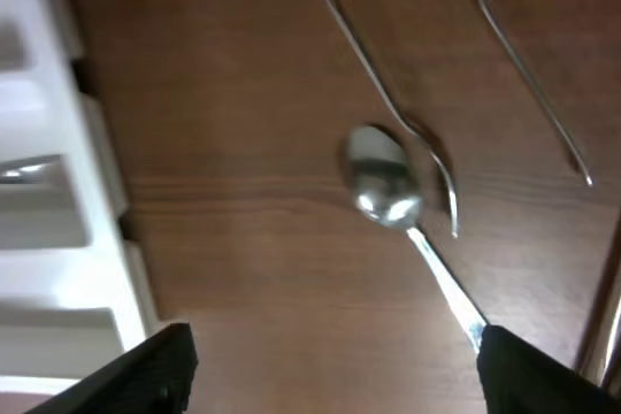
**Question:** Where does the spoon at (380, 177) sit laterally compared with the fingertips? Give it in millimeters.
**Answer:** I'd say 29 mm right.

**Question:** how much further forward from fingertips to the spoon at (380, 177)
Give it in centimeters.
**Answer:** 15.3 cm in the pointing direction.

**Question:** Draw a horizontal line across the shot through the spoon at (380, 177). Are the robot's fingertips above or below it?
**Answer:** The robot's fingertips appear below the spoon at (380, 177) in the shot.

